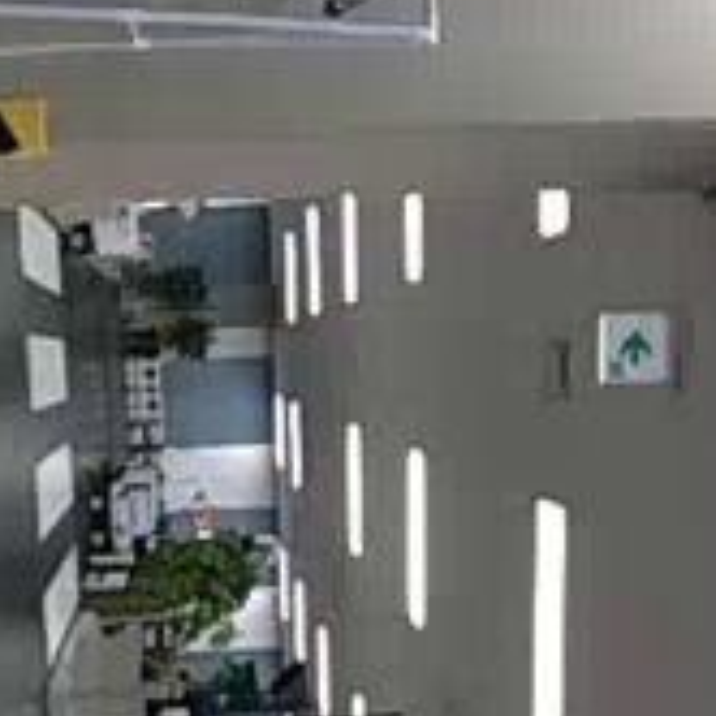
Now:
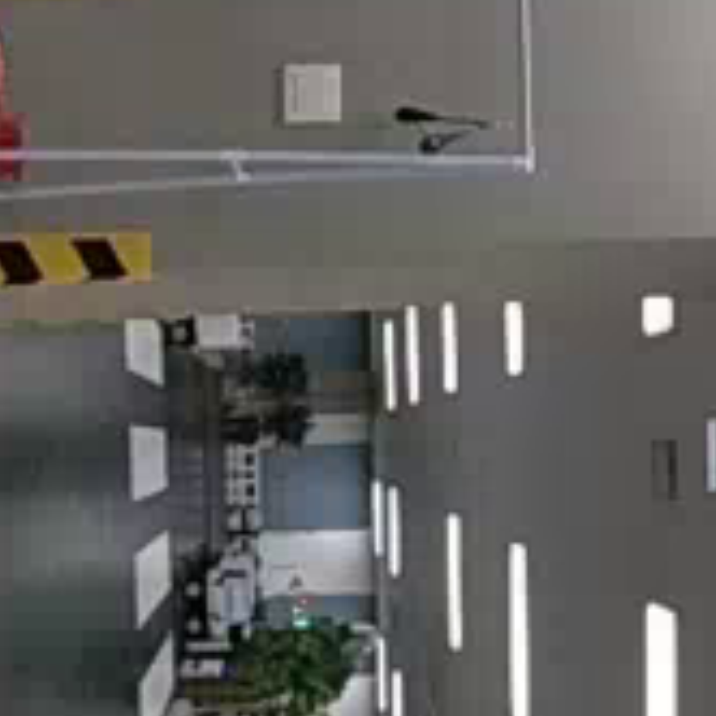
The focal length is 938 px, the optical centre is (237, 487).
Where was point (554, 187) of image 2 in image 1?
[457, 63]
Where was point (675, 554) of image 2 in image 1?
[566, 452]
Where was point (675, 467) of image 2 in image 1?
[566, 366]
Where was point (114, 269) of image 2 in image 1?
[6, 143]
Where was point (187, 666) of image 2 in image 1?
[91, 579]
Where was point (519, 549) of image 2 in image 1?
[417, 455]
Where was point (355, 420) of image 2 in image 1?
[256, 335]
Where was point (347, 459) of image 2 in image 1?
[248, 374]
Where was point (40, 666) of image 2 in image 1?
out of view
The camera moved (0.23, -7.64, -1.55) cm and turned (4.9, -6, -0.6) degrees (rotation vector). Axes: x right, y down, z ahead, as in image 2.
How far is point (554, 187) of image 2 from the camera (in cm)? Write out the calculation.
Match in image 1: (457, 63)
Lens distortion: small
With the camera's turn undone = (457, 63) rotated by (-4.9, 6, 0.6) degrees = (558, 148)
Parallax in y = 148 − 187 = -39 px
Pixels from centre = 148 − 487 = -339 px
Depth = (focal length × move down − pixels from centre × move ahead) / parallax = (938 × (-7.64) − (-339) × (-1.55)) / (-39) = (-7166.32 − 525.45) / (-39) = -7691.77 / (-39) = 197.2 cm
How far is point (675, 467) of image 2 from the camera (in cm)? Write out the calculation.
Match in image 1: (566, 366)
Lens distortion: small
With the camera's turn undone = (566, 366) rotated by (-4.9, 6, 0.6) degrees = (679, 448)
Parallax in y = 448 − 467 = -19 px
Pixels from centre = 448 − 487 = -39 px
Depth = (focal length × move down − pixels from centre × move ahead) / parallax = (938 × (-7.64) − (-39) × (-1.55)) / (-19) = (-7166.32 − 60.45) / (-19) = -7226.77 / (-19) = 380.4 cm
